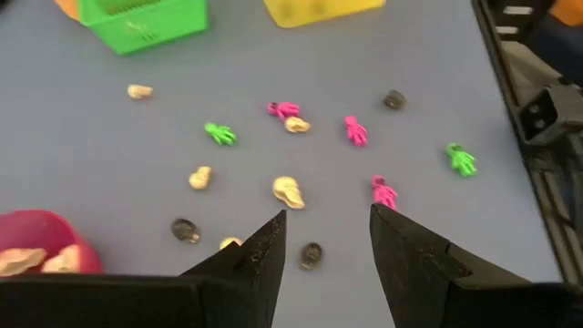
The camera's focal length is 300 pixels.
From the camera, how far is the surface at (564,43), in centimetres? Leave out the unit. 83
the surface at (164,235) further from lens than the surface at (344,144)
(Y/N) N
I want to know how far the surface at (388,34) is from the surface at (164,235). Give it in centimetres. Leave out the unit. 36
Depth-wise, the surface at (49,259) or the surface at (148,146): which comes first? surface at (49,259)
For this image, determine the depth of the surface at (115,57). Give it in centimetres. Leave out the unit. 39
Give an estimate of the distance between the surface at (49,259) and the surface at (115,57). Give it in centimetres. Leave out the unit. 26
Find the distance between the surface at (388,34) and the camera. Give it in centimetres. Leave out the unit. 39
